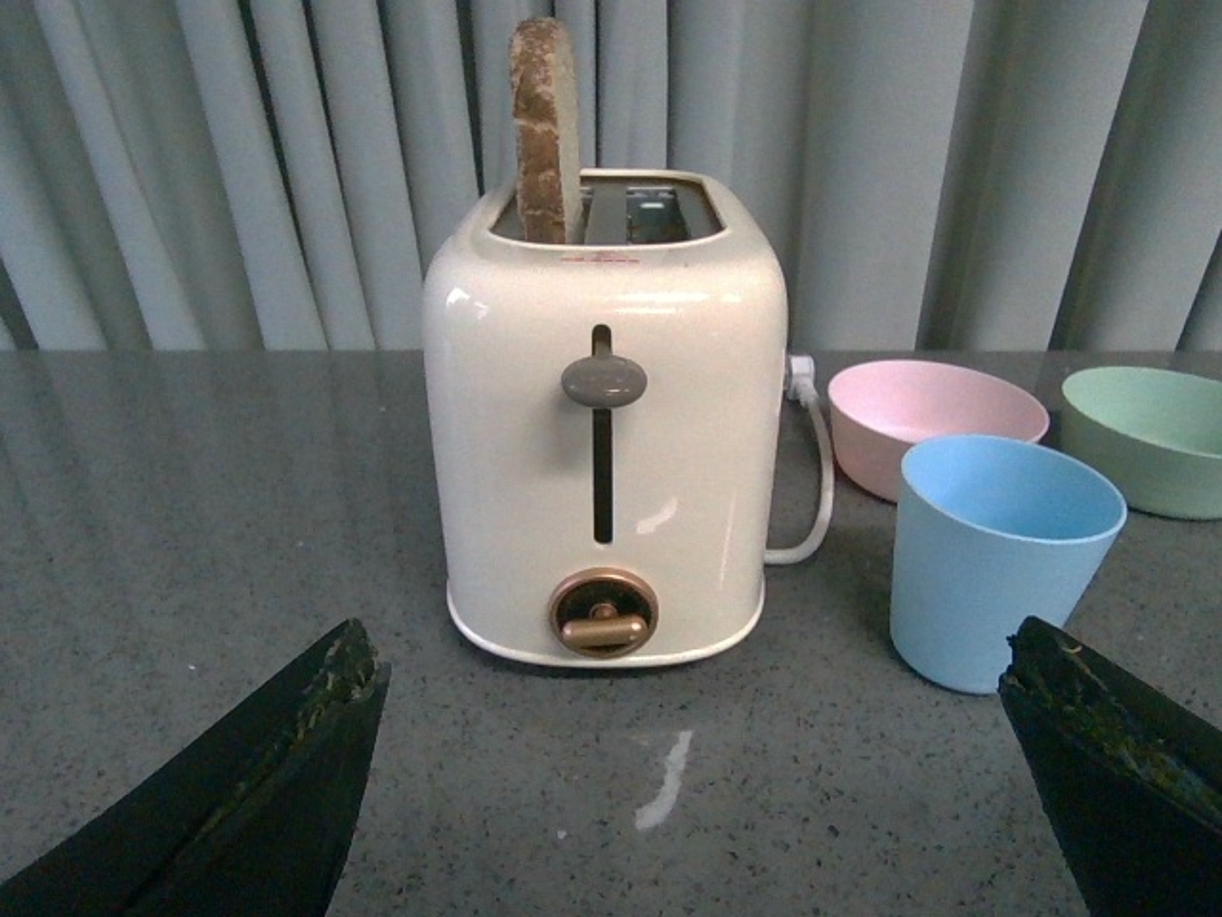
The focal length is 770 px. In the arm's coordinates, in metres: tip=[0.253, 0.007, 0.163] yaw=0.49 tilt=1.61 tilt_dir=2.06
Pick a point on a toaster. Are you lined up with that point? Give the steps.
Toaster: at (604, 373)
Where the gripper would land if lowered vertically: below the picture
Offset right in the picture ≈ -0.009 m
Offset up in the picture ≈ 0.118 m
Picture right, in the arm's axes = (cos(yaw), sin(yaw)) = (cos(0.49), sin(0.49)) = (0.882, 0.471)
Picture up, in the arm's axes = (-sin(yaw), cos(yaw)) = (-0.471, 0.882)
Move = offset right × picture right + offset up × picture up = -0.009 × (0.882, 0.471) + 0.118 × (-0.471, 0.882) = (-0.064, 0.100) m
Goal = tip + move = (0.253, 0.007) + (-0.064, 0.100) = (0.189, 0.107) m
Distance to move = √((-0.064)² + 0.100²) = 0.119 m
Lined up (within 0.02 m)? 0.119 ≥ 0.02, so no
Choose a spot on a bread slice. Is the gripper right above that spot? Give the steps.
Bread slice: at (541, 48)
Where the gripper would land if lowered vertically: below the picture
Offset right in the picture ≈ -0.033 m
Offset up in the picture ≈ 0.238 m
Picture right, in the arm's axes = (cos(yaw), sin(yaw)) = (cos(0.49), sin(0.49)) = (0.882, 0.471)
Picture up, in the arm's axes = (-sin(yaw), cos(yaw)) = (-0.471, 0.882)
Move = offset right × picture right + offset up × picture up = -0.033 × (0.882, 0.471) + 0.238 × (-0.471, 0.882) = (-0.141, 0.194) m
Goal = tip + move = (0.253, 0.007) + (-0.141, 0.194) = (0.112, 0.201) m
Distance to move = √((-0.141)² + 0.194²) = 0.240 m
Lined up (within 0.02 m)? 0.240 ≥ 0.02, so no
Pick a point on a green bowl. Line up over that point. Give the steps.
Green bowl: at (1148, 459)
Where the gripper would land if lowered vertically: below the picture
Offset right in the picture ≈ 0.273 m
Offset up in the picture ≈ 0.265 m
Picture right, in the arm's axes = (cos(yaw), sin(yaw)) = (cos(0.49), sin(0.49)) = (0.882, 0.471)
Picture up, in the arm's axes = (-sin(yaw), cos(yaw)) = (-0.471, 0.882)
Move = offset right × picture right + offset up × picture up = 0.273 × (0.882, 0.471) + 0.265 × (-0.471, 0.882) = (0.116, 0.362) m
Goal = tip + move = (0.253, 0.007) + (0.116, 0.362) = (0.369, 0.369) m
Distance to move = √(0.116² + 0.362²) = 0.380 m
Already lined up (within 0.02 m)? 0.380 ≥ 0.02, so no
